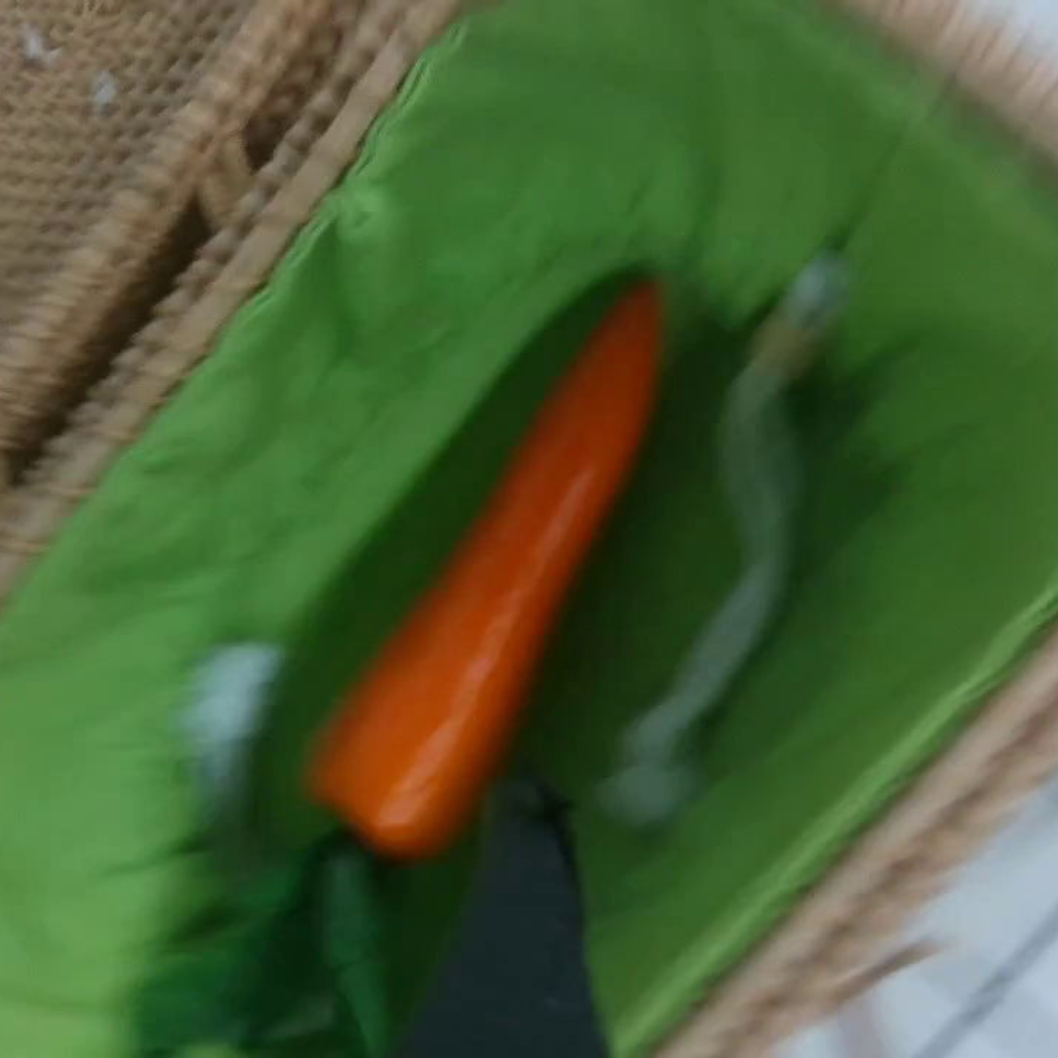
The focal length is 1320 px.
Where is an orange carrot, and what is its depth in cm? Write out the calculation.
Location: (419, 736)
Opposite edges: (360, 835), (659, 357)
Apparent size = sqrt((659 - 360)^2 + (835 - 357)^2) = 564 px
Physical size: about 13.3 cm
Distance from the camera = focal length * physical size / apparent size = 1320 * 13.3 / 564 = 31.1 cm
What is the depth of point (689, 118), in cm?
25.3
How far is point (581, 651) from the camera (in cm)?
33.1
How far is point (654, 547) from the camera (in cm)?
32.5
